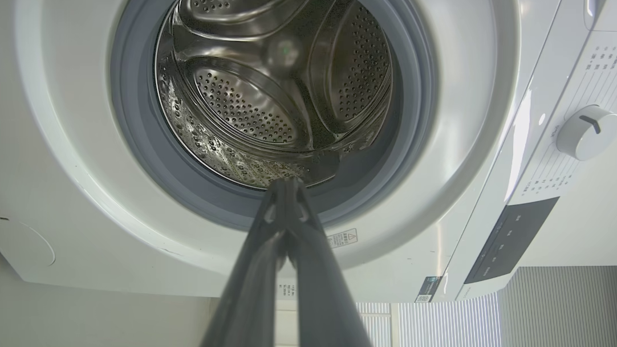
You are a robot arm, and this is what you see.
Prompt: So how far away from us is the surface at 134,235 in this picture?
Response: Approx. 369 mm

Prompt: Distance, the surface at 134,235 to the surface at 280,81?
Response: Approx. 453 mm

Prompt: In this picture, how far from the camera is the surface at 527,185?
Response: Approx. 342 mm

Prompt: What's the camera depth reading for the surface at 280,81?
Response: Approx. 659 mm

Prompt: From the camera, how far is the surface at 195,242?
Response: Approx. 403 mm

Prompt: Compute the depth difference, the surface at 369,87 minus the surface at 457,69.
Response: Approx. 386 mm

Prompt: Kindly provide the distance between the surface at 457,69 and the surface at 419,238.
Response: Approx. 210 mm

